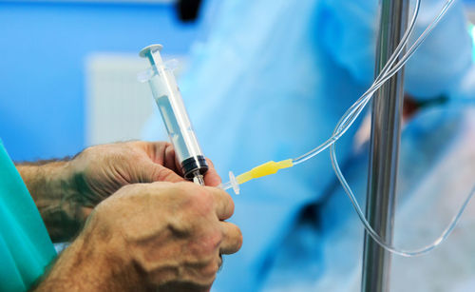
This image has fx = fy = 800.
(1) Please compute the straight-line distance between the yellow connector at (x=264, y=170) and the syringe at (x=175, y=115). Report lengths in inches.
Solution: It comes to 3.4 inches.
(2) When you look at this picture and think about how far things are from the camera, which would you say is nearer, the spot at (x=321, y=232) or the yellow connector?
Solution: I'd say the yellow connector.
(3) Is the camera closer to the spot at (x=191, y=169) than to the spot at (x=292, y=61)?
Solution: Yes.
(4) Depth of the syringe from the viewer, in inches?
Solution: About 25.7 inches from the camera.
